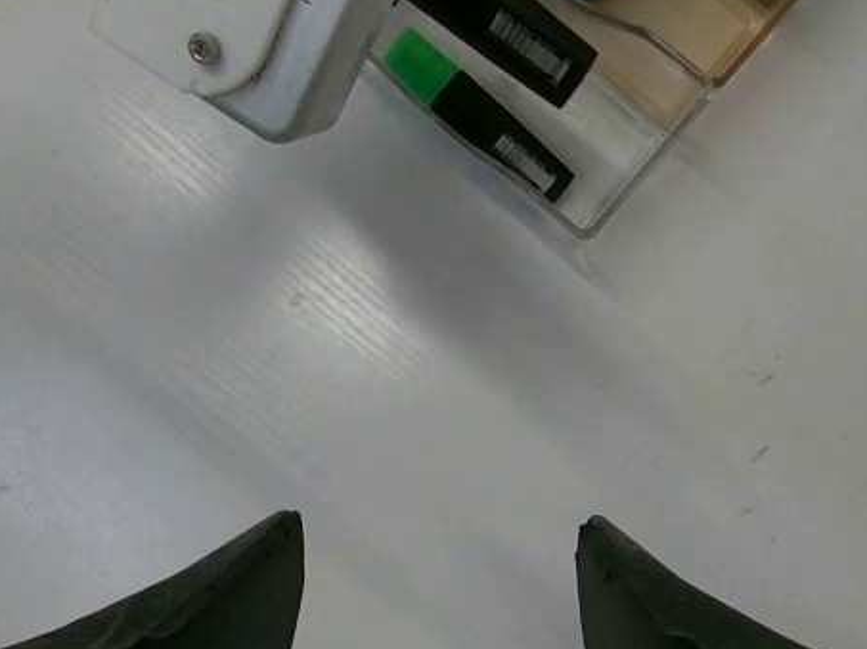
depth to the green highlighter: 35 centimetres
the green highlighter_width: 2 centimetres
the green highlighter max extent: 10 centimetres
